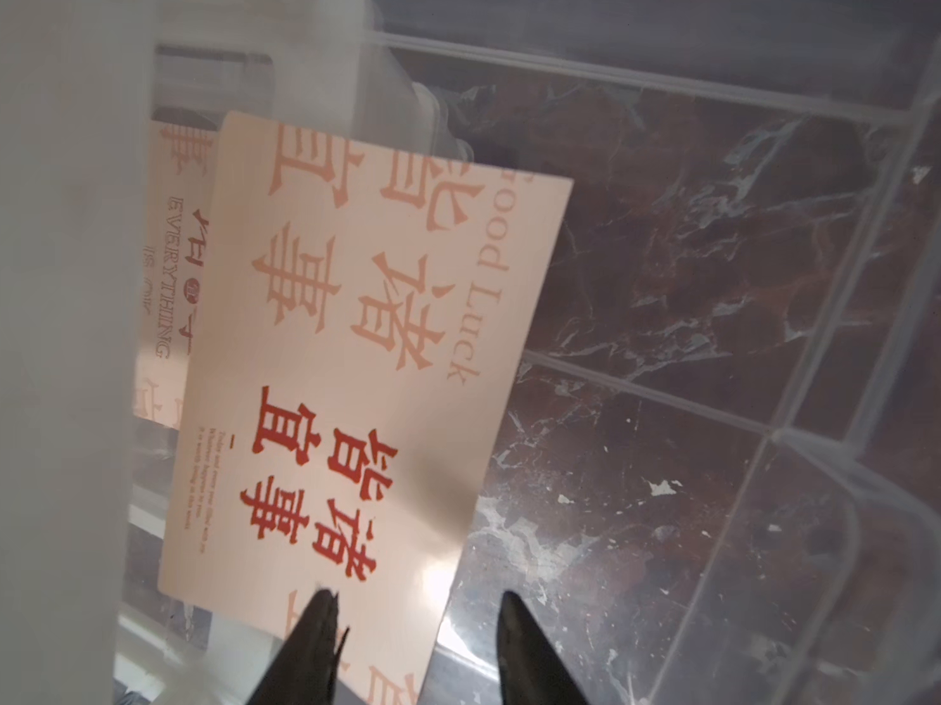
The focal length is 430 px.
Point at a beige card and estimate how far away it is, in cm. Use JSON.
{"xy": [377, 263], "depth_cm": 11.0}
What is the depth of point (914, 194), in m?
0.18
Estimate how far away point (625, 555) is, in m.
0.24
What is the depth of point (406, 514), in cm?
11.7
